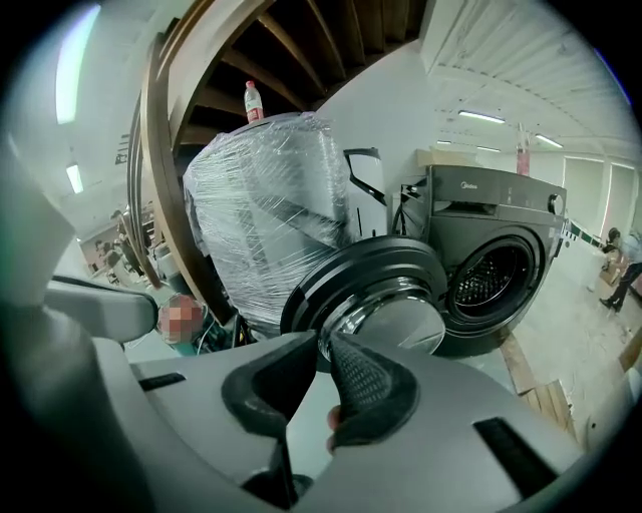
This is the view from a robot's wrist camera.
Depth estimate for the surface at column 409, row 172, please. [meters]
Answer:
The camera sees the surface at column 409, row 172 at a depth of 1.385 meters.
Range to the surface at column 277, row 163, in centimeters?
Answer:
From where the picture was taken, the surface at column 277, row 163 is about 39.7 centimeters away.
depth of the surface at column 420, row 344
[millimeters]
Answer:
The camera is separated from the surface at column 420, row 344 by 278 millimeters.
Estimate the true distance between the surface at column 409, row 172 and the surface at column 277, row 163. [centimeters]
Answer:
The surface at column 277, row 163 lies at a distance from the surface at column 409, row 172 of about 158.3 centimeters.
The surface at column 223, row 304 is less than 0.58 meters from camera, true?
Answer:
nope
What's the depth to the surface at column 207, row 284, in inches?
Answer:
From where the picture was taken, the surface at column 207, row 284 is about 35.7 inches away.
